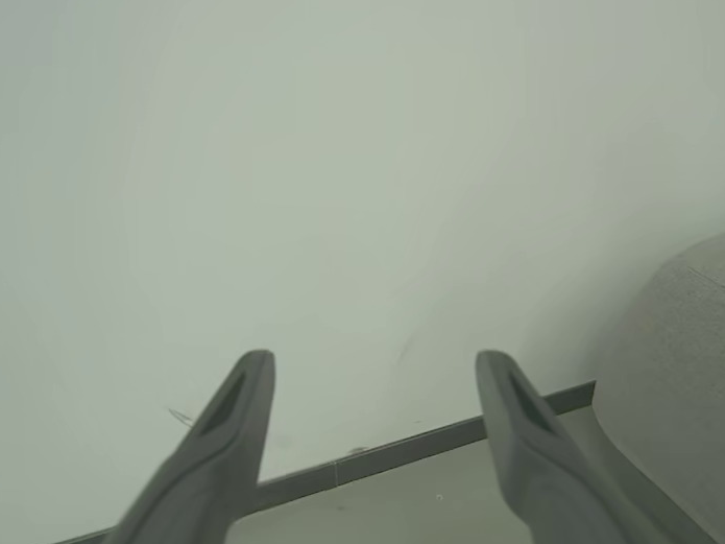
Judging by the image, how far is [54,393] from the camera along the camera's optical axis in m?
0.48

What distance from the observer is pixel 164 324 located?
48.8 centimetres

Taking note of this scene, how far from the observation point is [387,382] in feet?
2.01

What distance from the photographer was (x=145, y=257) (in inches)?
17.91

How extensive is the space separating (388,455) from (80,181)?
480 millimetres

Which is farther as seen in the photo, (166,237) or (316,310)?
(316,310)

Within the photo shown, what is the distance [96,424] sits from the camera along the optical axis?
1.677 feet

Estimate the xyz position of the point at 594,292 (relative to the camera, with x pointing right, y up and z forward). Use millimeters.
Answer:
(305, -28, 659)

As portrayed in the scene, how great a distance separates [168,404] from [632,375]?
19.12 inches

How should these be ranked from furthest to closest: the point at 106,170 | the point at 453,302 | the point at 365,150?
the point at 453,302, the point at 365,150, the point at 106,170

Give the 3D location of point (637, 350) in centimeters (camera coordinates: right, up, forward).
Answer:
(28.4, -8.1, 50.9)

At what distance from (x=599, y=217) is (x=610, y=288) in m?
0.12

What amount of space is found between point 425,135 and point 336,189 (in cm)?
9.9

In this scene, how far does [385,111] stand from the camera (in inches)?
18.33

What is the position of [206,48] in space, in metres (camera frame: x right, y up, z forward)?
(-0.120, 0.170, 0.400)

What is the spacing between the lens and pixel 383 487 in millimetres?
656

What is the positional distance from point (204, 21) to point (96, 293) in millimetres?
246

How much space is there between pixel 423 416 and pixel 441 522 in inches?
5.12

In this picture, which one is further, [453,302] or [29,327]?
[453,302]

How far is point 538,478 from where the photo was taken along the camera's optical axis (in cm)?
7.2

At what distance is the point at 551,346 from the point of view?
0.68m

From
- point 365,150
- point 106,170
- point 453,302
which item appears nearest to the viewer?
point 106,170
